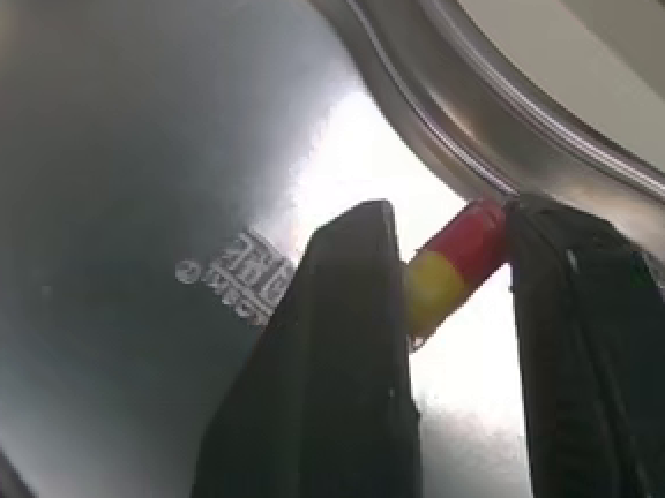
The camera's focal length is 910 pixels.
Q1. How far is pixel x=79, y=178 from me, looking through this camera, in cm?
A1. 15.7 centimeters

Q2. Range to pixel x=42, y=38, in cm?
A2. 16.3 centimeters

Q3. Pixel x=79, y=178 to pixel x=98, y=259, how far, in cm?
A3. 1.5 centimeters

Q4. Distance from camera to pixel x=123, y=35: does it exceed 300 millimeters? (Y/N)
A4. N

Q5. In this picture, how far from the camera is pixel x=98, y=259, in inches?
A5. 6.1 inches

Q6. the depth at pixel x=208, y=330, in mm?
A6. 152 millimeters

